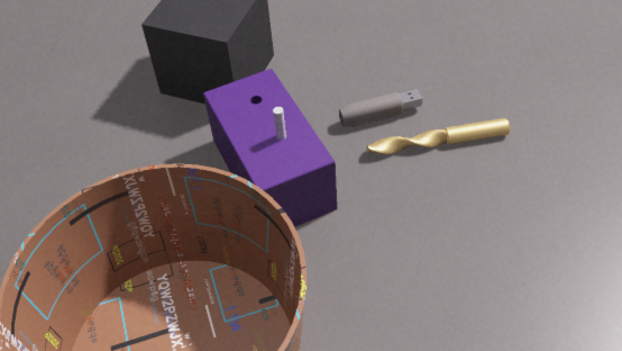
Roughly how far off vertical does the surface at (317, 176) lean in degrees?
approximately 1 degree

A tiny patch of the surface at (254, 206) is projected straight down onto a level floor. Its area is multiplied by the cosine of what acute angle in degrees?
approximately 84 degrees

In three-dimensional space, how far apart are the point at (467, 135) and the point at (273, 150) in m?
approximately 0.109 metres

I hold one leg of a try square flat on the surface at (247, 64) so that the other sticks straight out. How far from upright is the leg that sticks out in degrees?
approximately 90 degrees

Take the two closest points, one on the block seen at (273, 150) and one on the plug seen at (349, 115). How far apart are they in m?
approximately 0.028 metres

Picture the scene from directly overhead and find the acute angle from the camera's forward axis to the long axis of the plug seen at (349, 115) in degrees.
approximately 77 degrees

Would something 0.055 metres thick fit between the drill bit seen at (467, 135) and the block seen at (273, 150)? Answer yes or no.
no

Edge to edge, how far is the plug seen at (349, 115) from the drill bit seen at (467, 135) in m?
approximately 0.016 metres

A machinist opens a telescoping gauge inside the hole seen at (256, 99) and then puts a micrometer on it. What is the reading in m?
approximately 0.006 metres

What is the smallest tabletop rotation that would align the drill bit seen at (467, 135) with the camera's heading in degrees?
approximately 84 degrees

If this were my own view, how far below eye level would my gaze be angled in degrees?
approximately 50 degrees

